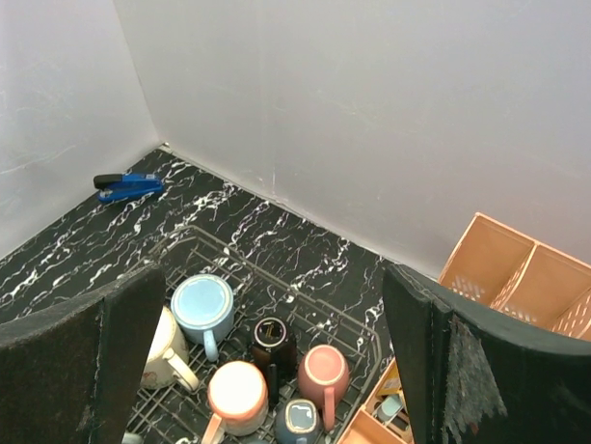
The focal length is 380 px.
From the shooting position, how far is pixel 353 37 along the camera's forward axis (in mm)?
585

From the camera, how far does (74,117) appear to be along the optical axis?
0.846m

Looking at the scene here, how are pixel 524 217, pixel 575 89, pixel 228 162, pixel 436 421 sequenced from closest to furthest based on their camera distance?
pixel 436 421 → pixel 575 89 → pixel 524 217 → pixel 228 162

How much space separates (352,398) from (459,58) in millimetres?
539

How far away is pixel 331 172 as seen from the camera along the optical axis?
0.778 metres

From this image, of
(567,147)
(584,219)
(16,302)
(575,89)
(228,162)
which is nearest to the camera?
(575,89)

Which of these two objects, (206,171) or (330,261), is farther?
(206,171)

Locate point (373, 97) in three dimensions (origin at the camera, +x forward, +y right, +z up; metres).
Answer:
(0.626, 0.129, 0.205)

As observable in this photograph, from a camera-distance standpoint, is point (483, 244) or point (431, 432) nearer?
point (431, 432)

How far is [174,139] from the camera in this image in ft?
3.381

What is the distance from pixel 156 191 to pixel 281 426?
25.02 inches

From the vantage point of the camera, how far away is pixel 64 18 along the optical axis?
29.36 inches

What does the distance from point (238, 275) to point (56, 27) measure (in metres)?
0.605

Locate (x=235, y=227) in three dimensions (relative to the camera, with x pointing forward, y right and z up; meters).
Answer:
(0.861, -0.136, -0.012)

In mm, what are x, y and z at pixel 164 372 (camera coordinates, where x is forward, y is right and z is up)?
(580, -203, -232)

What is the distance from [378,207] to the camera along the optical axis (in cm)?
76.3

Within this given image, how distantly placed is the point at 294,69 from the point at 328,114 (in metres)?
0.098

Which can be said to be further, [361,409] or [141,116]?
[141,116]

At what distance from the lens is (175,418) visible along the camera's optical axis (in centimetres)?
59.4

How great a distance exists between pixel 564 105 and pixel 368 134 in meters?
0.288

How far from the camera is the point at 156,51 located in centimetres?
84.8

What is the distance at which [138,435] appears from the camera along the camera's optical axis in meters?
0.533

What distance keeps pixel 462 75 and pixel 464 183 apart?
0.583ft
